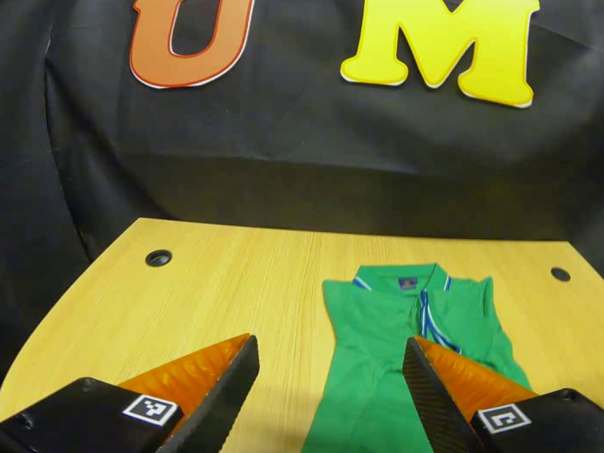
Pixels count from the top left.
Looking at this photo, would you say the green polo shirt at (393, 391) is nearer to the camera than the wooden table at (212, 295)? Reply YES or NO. YES
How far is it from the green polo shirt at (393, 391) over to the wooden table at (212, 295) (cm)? 30
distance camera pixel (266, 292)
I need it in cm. 42
